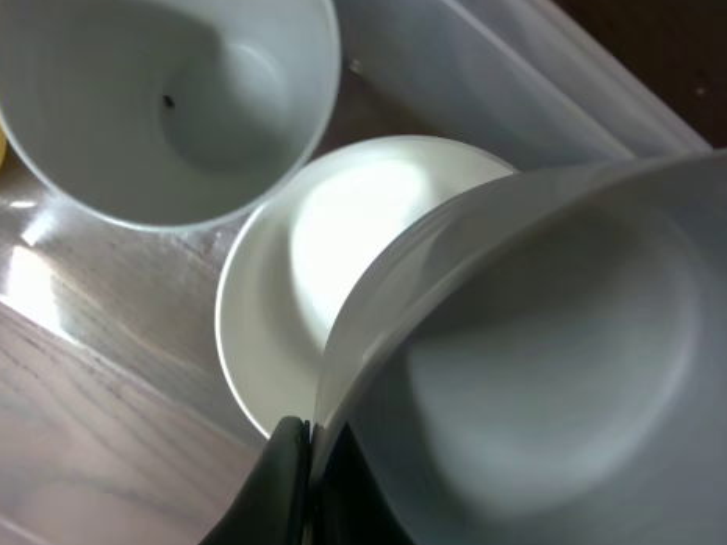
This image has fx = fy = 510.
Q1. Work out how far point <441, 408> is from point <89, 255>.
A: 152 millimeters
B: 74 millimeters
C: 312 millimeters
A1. A

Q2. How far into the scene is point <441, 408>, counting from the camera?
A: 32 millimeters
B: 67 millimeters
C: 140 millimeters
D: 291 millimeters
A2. C

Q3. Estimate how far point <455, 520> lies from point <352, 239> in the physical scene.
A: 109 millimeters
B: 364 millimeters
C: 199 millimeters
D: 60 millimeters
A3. A

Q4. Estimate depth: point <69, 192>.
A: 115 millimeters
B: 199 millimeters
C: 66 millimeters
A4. A

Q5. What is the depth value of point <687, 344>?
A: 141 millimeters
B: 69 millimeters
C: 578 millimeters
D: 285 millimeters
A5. A

